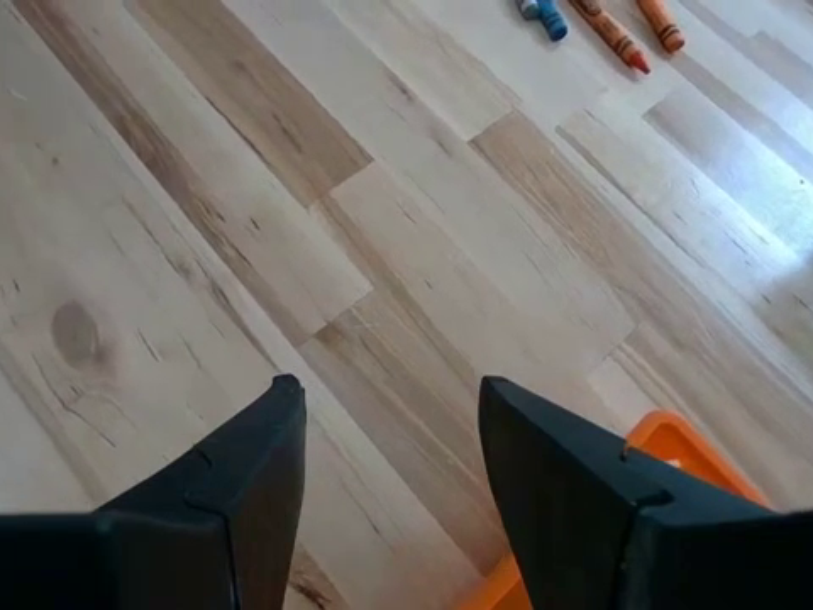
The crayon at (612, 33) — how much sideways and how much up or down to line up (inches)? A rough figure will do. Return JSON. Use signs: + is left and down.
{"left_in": -5, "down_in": -4}

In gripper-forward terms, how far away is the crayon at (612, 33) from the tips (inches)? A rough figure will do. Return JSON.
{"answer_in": 10}

